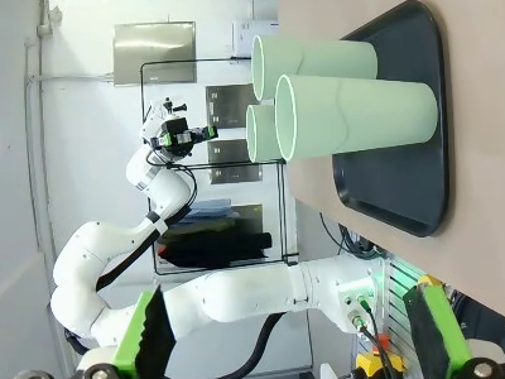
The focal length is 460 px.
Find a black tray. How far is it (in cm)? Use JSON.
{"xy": [398, 186], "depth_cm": 56.5}
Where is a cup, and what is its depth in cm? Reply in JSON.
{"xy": [277, 56], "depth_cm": 55.2}
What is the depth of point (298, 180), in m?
1.076
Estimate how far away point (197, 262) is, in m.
4.210
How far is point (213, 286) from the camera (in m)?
0.894
